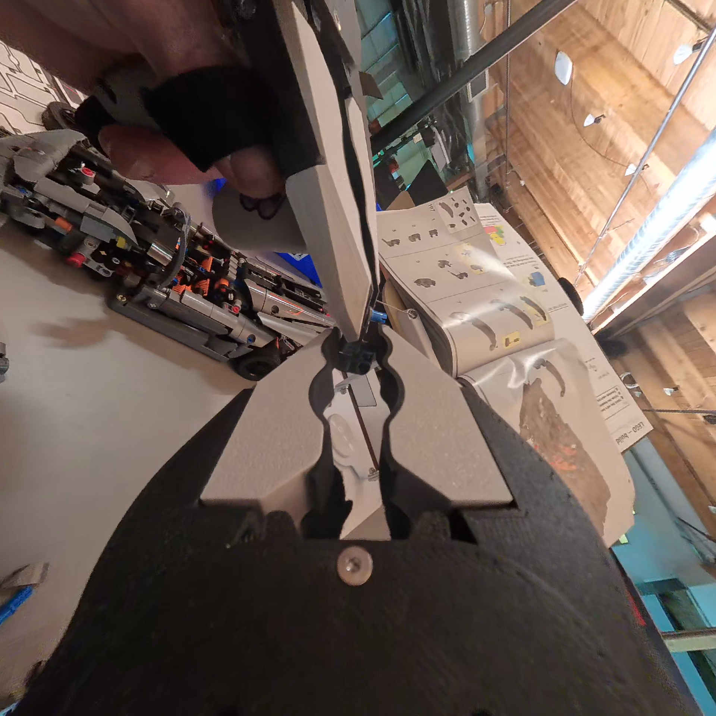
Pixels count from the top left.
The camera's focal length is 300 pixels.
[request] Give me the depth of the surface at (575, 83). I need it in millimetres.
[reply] 3669 mm
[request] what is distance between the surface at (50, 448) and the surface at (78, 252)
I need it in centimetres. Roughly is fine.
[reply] 13 cm
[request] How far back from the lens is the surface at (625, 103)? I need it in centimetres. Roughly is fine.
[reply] 290 cm
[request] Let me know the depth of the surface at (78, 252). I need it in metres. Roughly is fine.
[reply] 0.21 m
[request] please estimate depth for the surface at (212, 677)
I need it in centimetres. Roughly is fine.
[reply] 4 cm
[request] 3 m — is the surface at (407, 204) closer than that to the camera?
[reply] yes
